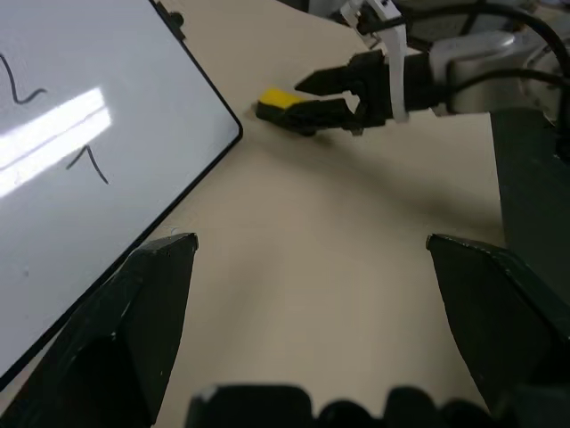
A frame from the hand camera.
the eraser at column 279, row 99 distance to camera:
14 inches
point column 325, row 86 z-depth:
13 inches
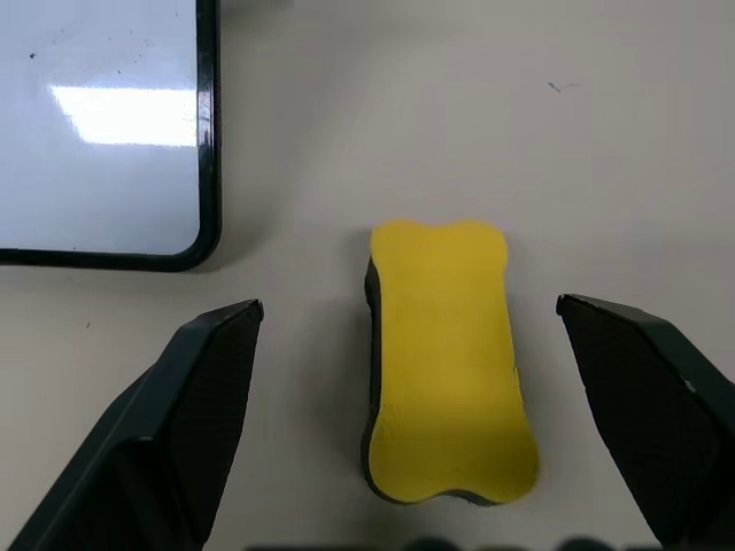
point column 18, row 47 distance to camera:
4 inches
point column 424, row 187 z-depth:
6 inches
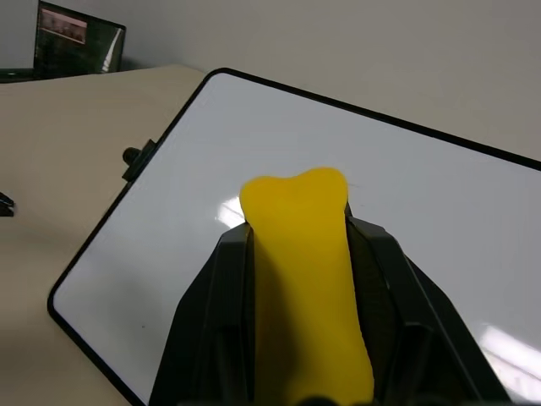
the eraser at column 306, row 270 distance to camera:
3 inches
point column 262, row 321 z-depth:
3 inches
